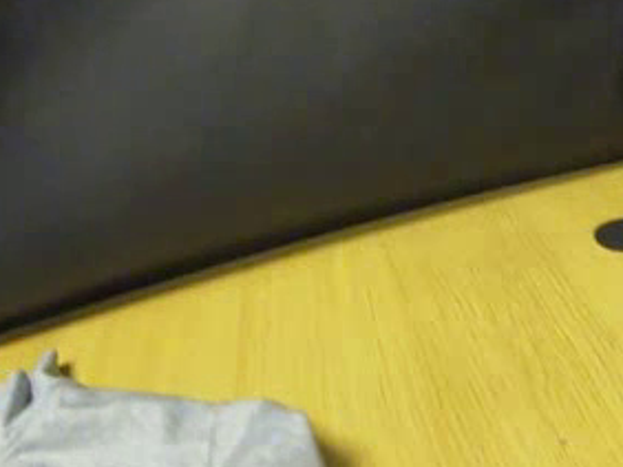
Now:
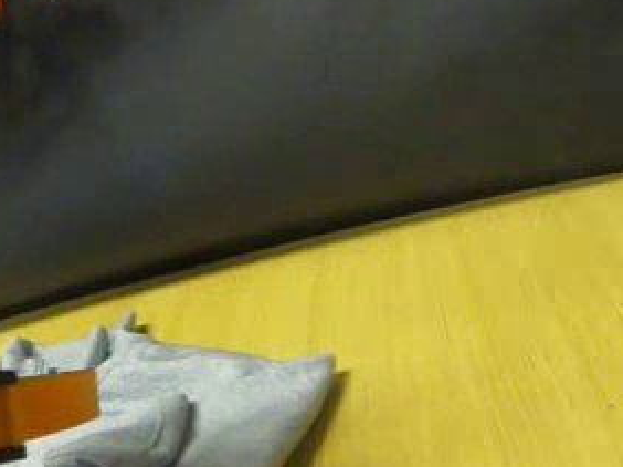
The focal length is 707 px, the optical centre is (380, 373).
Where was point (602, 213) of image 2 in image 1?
[542, 222]
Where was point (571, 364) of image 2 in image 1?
[516, 393]
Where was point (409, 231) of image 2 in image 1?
[339, 247]
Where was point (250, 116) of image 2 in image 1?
[166, 134]
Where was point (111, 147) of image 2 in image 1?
[23, 173]
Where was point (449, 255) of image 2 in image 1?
[382, 273]
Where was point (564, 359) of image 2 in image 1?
[509, 388]
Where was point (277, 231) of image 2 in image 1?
[201, 253]
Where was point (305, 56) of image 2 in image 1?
[221, 67]
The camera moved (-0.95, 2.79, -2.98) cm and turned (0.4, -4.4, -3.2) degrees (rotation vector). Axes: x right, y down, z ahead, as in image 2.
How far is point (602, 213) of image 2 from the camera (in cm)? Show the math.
In image 1: (542, 222)
Lens distortion: too large to triangulate
Depth by eye ≈ 59.4 cm
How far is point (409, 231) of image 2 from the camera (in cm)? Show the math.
In image 1: (339, 247)
Lens distortion: too large to triangulate
Depth by eye ≈ 65.9 cm
